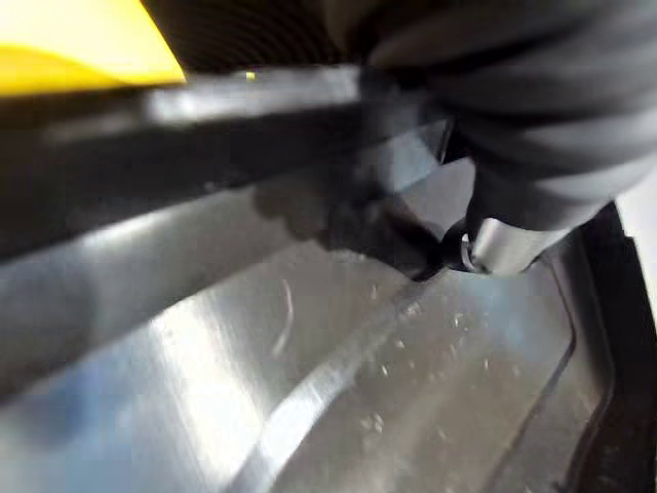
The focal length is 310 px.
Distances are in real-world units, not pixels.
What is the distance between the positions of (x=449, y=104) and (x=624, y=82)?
7.8 cm

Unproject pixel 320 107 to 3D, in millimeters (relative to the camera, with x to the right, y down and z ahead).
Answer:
(-6, -55, 117)

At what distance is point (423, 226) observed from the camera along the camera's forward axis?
14.1 cm

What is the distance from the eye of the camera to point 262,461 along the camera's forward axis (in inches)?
4.58

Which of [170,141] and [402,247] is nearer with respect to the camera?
[170,141]

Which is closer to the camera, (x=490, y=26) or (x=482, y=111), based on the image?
(x=482, y=111)

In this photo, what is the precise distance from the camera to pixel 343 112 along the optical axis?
0.394 feet

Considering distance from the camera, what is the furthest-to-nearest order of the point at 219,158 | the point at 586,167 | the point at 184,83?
the point at 219,158
the point at 586,167
the point at 184,83

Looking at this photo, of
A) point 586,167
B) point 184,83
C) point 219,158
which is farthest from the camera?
point 219,158

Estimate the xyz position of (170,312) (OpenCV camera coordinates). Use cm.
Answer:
(-5.5, 1.9, 10.5)

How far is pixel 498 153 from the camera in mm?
71

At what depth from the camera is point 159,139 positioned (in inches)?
3.45

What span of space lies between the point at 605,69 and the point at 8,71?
0.598 feet

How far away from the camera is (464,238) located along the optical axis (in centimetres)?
10.5

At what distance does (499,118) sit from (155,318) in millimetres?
116

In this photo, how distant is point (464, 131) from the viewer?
0.073m

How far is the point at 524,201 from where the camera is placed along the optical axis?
0.078 metres

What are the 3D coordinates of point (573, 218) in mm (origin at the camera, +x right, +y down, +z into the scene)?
(59, -9, 78)

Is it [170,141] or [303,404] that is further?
[303,404]

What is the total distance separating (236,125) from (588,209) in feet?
0.332

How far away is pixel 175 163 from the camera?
0.324ft

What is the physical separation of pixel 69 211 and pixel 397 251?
0.119 meters
